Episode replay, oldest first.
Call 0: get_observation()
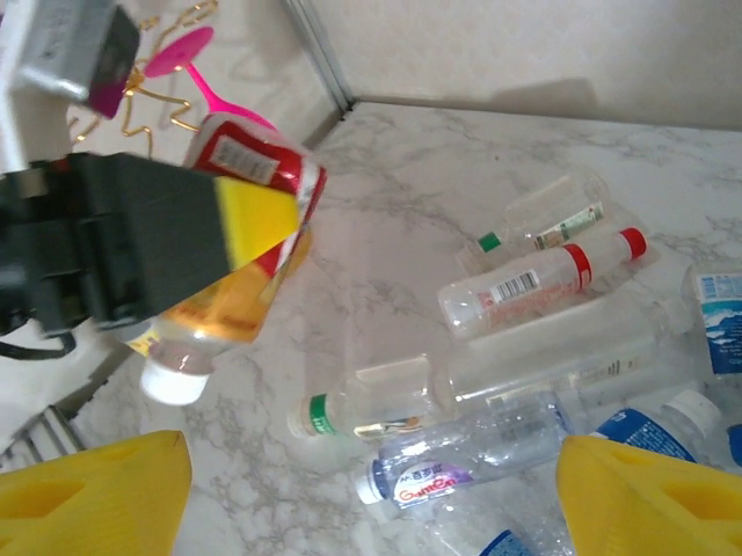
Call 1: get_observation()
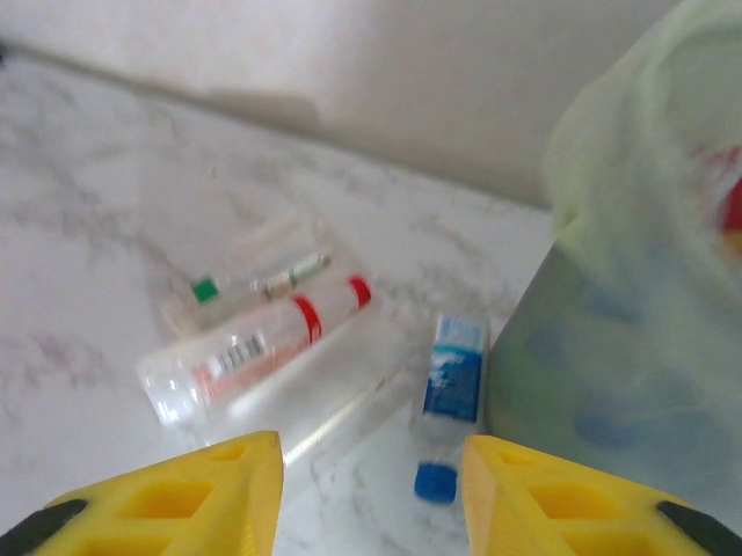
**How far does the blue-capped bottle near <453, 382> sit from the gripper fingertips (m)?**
About 0.272 metres

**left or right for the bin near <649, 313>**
Right

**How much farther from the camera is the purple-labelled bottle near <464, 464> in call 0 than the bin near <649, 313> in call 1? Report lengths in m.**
0.188 metres

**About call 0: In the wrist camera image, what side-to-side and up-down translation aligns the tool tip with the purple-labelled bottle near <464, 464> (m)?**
Right 0.071 metres, down 0.208 metres

